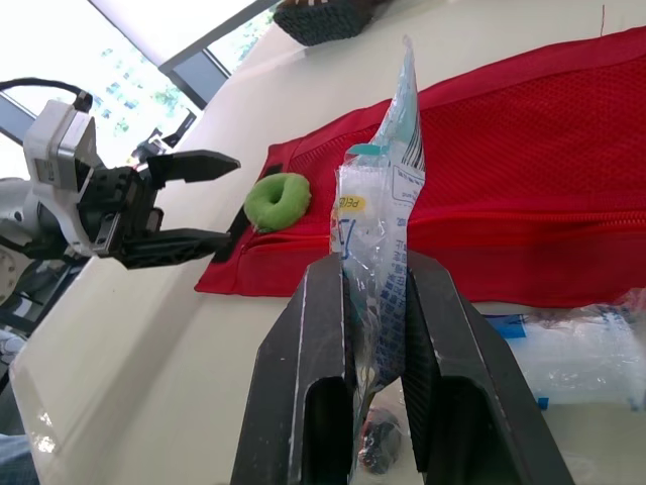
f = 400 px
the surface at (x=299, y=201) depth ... 33.3 cm
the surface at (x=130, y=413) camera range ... 33.7 cm
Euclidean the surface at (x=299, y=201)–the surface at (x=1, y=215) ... 22.8 cm
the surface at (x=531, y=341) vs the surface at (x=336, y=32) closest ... the surface at (x=531, y=341)
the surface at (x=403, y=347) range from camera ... 7.4 cm
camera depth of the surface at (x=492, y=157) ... 23.8 cm
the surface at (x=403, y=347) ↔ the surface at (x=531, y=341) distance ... 10.9 cm
